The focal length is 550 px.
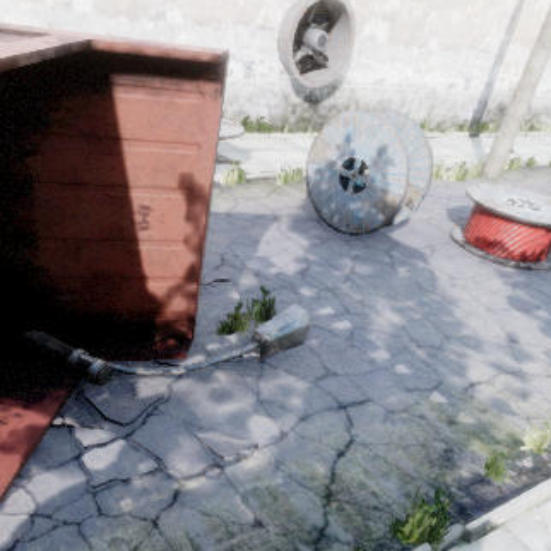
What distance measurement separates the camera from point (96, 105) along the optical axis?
5.00 meters

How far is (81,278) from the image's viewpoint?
5650mm

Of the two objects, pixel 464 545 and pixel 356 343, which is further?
pixel 356 343

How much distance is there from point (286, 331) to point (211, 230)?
3.80m

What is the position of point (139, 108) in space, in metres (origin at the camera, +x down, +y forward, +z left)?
(-1.44, 5.14, 1.24)

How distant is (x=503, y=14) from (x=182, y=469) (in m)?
20.5

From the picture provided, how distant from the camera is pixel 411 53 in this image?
19091mm

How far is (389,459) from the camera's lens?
542 cm

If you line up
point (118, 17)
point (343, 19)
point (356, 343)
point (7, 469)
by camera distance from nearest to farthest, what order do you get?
point (7, 469)
point (356, 343)
point (118, 17)
point (343, 19)

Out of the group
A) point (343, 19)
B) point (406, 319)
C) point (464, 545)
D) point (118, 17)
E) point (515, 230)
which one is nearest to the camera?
point (464, 545)

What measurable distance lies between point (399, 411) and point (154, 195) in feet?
11.6

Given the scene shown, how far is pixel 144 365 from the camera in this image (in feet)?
19.8

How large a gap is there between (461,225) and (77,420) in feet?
31.5

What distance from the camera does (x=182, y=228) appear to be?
5.79 metres

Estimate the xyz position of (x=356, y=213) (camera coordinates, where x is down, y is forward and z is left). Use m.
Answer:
(-1.04, 10.55, -1.42)

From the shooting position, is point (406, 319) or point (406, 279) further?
point (406, 279)

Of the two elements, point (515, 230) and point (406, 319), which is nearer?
point (406, 319)

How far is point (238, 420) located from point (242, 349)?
0.99 m

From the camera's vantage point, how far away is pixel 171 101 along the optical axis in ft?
17.1

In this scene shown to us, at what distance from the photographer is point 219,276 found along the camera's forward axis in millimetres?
8210

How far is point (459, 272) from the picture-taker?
33.2 feet

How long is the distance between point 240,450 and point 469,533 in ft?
6.97

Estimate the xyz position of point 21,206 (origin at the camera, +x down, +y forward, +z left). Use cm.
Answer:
(-63, 514, 241)
